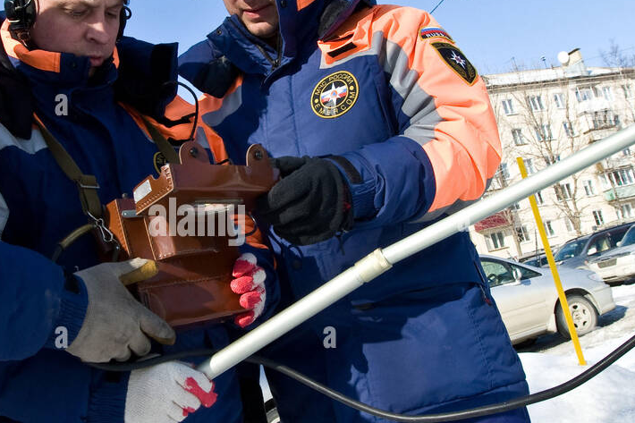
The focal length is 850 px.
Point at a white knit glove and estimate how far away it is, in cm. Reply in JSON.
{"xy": [165, 396], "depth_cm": 113.4}
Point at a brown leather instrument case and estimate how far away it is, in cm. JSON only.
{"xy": [192, 232], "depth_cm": 116.0}
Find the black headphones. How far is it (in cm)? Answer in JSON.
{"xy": [27, 3], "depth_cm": 133.9}
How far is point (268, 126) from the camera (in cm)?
147.5
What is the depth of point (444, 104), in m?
1.345
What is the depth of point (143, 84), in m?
1.431
